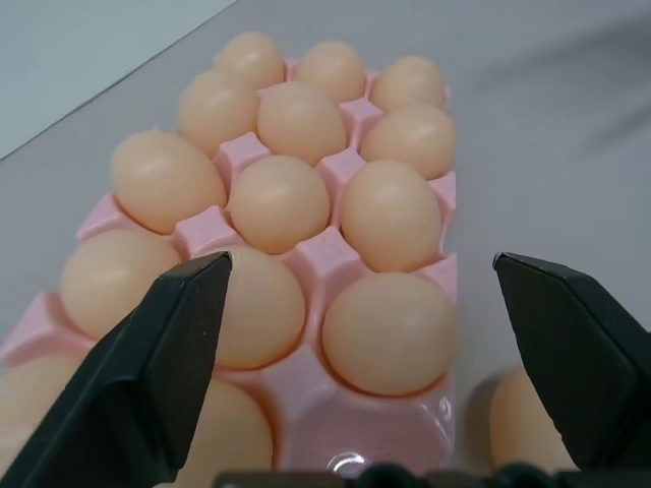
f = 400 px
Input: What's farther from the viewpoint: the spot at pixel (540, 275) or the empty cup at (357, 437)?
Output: The empty cup at (357, 437), by depth.
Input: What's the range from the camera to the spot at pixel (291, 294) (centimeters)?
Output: Roughly 12.4 cm.
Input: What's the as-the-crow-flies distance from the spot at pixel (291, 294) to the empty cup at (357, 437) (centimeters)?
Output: It comes to 4.7 cm.
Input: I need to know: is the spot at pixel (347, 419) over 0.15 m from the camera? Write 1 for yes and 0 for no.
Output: 0
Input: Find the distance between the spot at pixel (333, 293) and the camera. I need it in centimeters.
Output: The depth is 13.6 cm.
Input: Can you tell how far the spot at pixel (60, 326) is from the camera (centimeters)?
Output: Roughly 12.1 cm.
